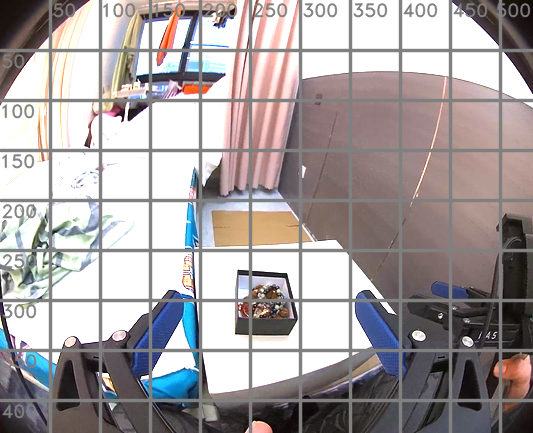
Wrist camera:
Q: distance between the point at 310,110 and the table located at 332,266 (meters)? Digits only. 1.413
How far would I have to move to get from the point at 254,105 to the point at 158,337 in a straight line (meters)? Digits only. 1.779
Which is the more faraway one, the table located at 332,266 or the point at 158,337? table located at 332,266
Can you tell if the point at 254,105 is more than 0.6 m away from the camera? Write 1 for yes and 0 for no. 1
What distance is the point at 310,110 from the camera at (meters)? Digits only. 1.439
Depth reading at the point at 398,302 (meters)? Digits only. 0.748
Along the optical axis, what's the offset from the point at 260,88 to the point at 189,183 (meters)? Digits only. -0.510
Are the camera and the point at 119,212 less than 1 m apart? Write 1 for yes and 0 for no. 1
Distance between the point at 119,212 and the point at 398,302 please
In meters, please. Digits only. 1.167
